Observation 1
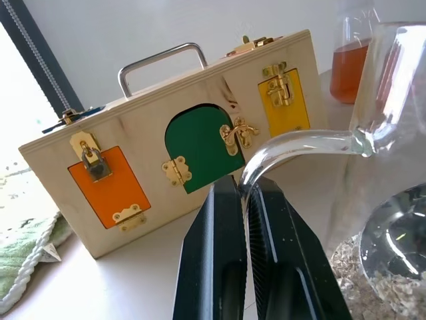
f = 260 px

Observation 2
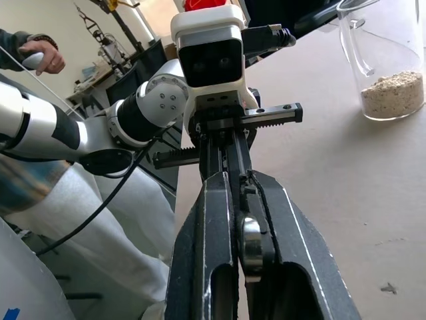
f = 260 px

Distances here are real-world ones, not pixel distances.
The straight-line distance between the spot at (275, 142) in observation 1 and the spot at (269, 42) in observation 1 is 0.201 m.
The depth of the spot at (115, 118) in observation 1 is 0.216 m.
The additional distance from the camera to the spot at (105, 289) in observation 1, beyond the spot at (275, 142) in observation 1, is 0.123 m.
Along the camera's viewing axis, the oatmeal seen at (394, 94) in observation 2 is 0.266 m out.
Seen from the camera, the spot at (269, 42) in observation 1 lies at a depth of 0.255 m.
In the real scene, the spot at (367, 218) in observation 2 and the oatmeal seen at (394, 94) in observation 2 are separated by 0.136 m, point to point.
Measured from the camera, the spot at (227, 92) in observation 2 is 0.187 m away.
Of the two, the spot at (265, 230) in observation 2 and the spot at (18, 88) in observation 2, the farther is the spot at (18, 88) in observation 2.
